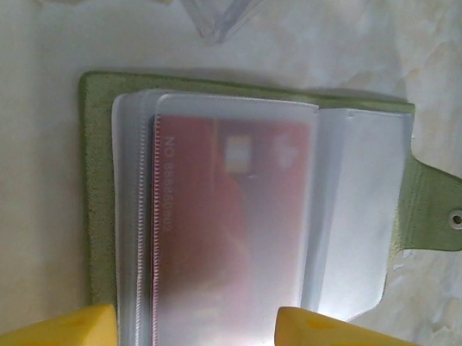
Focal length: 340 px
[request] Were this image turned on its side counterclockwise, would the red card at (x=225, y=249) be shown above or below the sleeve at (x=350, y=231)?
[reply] below
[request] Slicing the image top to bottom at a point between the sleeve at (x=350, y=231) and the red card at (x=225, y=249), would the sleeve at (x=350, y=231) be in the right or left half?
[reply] right
